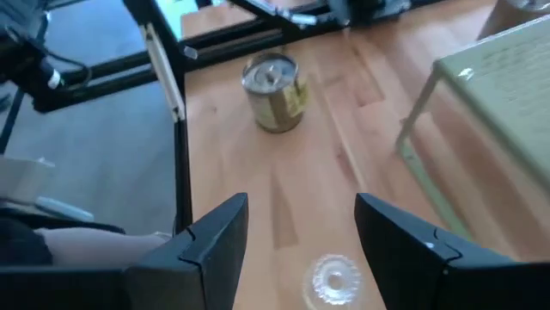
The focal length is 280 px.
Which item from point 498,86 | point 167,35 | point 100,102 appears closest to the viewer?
point 498,86

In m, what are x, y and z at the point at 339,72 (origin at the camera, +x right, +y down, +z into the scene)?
(0.097, -0.136, 0.463)

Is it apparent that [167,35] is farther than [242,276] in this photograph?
Yes

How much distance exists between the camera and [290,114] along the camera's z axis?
383 millimetres

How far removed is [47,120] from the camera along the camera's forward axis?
5.743 ft

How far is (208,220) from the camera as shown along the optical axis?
7.9cm

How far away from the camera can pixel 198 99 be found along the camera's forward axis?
19.08 inches

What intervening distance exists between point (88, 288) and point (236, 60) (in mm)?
522

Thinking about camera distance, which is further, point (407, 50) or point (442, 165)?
point (407, 50)

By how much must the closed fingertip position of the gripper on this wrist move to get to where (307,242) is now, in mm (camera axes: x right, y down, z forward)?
(22, 88, 232)

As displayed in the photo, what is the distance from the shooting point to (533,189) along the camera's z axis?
32.9 cm

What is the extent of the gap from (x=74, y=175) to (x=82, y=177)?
60 millimetres

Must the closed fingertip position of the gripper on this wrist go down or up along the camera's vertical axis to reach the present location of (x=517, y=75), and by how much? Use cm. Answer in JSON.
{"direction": "up", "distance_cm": 8.5}

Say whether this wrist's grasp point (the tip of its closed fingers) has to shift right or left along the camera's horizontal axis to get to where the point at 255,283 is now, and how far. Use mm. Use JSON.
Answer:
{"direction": "left", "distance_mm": 40}

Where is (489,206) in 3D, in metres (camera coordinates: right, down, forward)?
(0.247, 0.061, 0.327)

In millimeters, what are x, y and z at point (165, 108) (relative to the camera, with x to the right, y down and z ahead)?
(-676, -275, 1631)

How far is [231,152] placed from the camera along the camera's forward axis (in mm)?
421

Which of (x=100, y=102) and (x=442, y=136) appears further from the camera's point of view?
(x=100, y=102)

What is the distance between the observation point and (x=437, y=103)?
1.329ft

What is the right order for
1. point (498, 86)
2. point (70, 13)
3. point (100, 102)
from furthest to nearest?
point (70, 13), point (100, 102), point (498, 86)

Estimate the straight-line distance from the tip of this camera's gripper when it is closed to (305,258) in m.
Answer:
0.247

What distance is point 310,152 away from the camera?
1.312ft

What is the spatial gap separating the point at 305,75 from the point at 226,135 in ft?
0.550

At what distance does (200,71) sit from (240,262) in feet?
1.594

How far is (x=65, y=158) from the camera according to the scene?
1.568m

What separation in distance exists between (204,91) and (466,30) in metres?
0.457

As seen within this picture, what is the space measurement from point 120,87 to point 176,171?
0.235m
